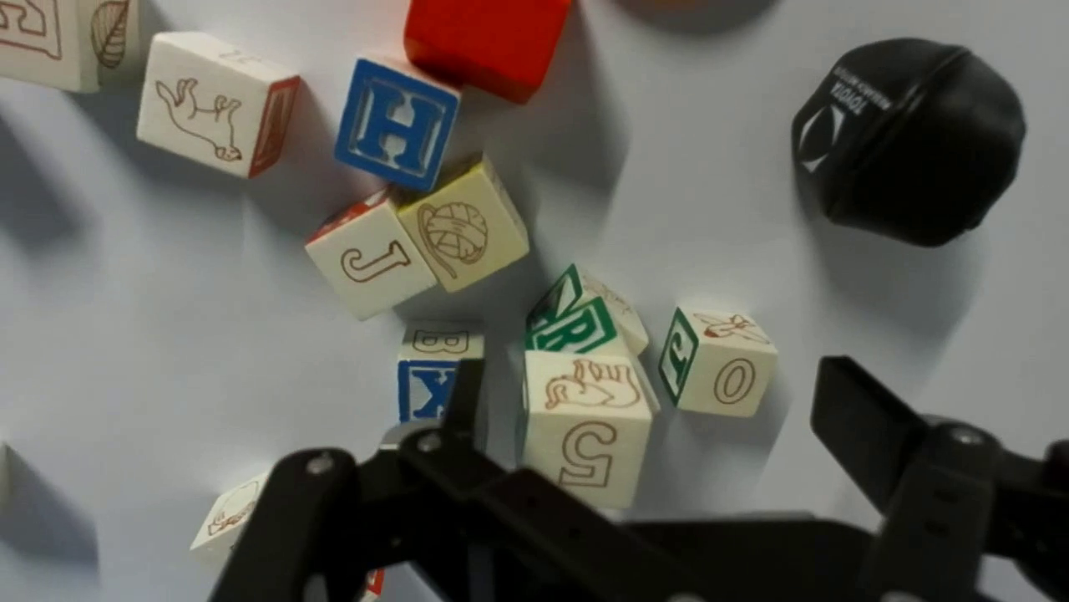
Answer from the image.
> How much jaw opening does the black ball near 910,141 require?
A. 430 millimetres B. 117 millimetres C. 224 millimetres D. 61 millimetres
D
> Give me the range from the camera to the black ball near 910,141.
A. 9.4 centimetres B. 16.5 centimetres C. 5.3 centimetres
B
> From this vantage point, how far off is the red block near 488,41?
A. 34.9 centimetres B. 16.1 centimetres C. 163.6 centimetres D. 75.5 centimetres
B
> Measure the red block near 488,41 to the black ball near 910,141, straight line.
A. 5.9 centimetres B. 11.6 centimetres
B
